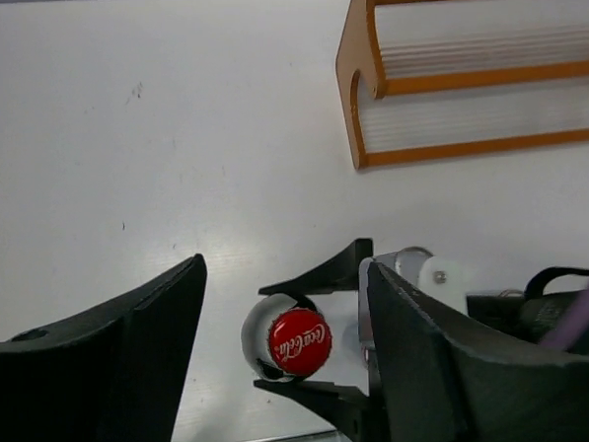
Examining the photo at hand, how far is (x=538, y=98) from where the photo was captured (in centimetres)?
63.9

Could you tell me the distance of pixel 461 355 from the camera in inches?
2.51

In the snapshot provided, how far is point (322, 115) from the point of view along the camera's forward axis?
61.4 cm

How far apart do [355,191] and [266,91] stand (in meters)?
0.21

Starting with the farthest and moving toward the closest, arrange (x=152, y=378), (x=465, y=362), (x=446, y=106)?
(x=446, y=106)
(x=152, y=378)
(x=465, y=362)

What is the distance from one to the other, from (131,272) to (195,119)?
0.25 meters

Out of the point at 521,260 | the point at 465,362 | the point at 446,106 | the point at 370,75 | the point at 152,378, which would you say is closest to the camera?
the point at 465,362

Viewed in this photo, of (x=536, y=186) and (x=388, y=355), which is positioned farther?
(x=536, y=186)

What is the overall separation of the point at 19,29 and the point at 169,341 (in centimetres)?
73.3

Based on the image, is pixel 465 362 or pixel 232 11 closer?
pixel 465 362

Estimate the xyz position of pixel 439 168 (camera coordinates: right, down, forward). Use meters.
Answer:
(0.230, -0.083, 0.605)

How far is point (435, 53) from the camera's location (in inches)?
25.06

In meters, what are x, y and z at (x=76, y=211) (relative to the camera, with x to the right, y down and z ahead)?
(-0.317, -0.014, 0.563)

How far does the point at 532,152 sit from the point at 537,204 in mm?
88

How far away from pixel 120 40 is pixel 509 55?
0.65m

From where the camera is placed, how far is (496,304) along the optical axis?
0.768 feet

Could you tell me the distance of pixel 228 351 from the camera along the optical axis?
1.752 ft

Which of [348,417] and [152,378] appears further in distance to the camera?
[348,417]

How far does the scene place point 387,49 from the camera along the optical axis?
0.63 metres

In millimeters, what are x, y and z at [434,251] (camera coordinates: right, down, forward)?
(212, 45, 577)

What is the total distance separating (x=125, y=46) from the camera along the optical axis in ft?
2.04

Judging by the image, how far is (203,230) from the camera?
1.860 ft

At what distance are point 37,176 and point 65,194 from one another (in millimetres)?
52
